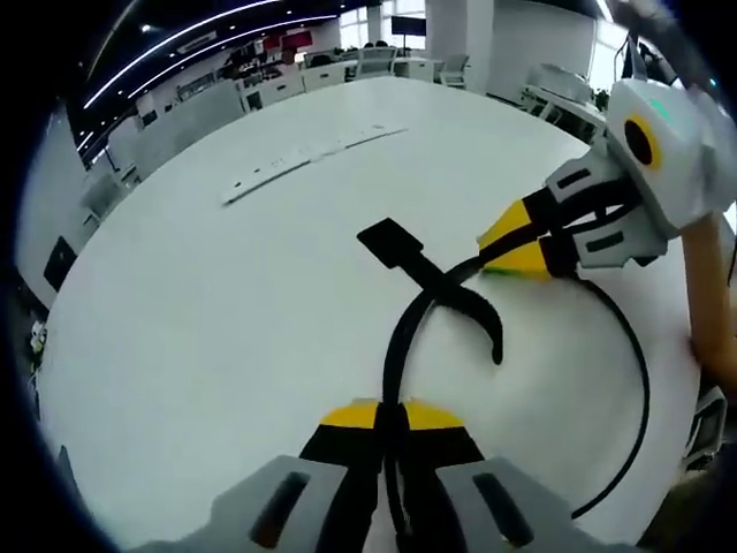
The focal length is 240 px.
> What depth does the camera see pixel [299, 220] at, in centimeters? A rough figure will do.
21
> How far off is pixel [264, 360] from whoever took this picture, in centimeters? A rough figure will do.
14
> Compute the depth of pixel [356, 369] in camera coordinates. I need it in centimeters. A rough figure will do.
14
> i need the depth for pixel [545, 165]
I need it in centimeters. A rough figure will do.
28
